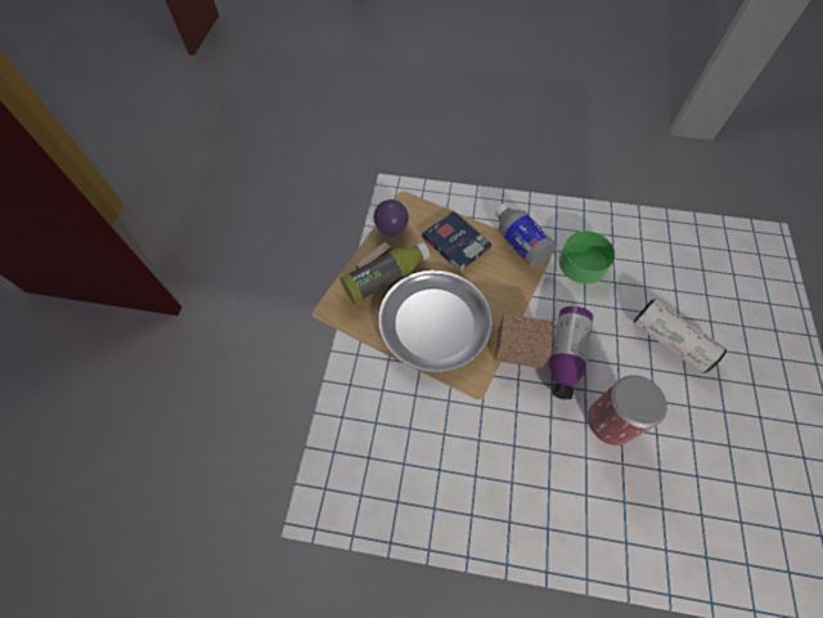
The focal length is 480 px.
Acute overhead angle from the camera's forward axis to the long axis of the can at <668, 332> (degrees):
45 degrees
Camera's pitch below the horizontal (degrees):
61 degrees
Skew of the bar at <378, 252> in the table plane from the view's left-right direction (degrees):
44 degrees
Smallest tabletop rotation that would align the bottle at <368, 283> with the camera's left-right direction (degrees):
32 degrees
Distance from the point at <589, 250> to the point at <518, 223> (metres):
0.152 m
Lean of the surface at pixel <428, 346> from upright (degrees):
90 degrees
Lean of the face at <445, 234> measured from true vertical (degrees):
90 degrees
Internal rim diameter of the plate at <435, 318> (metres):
0.184 m
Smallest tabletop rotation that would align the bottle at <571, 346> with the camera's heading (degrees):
18 degrees
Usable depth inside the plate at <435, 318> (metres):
0.018 m
